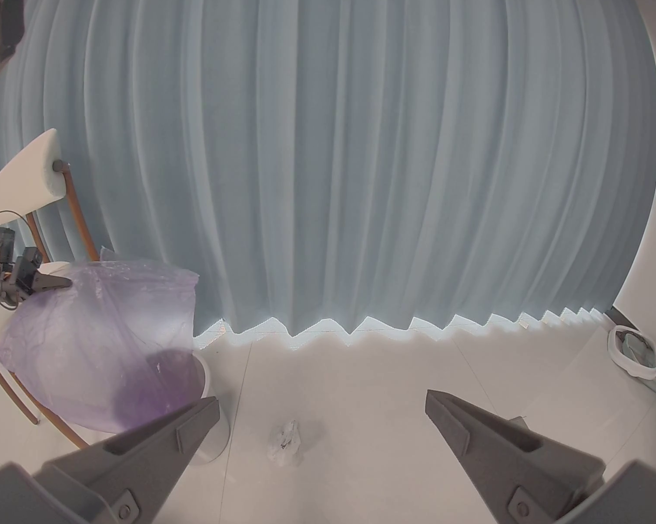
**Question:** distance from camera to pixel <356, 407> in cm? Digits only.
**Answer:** 53.9

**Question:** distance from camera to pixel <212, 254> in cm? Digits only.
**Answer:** 62.5

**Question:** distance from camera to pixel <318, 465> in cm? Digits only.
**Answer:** 39.6

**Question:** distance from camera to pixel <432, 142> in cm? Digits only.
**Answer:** 53.0

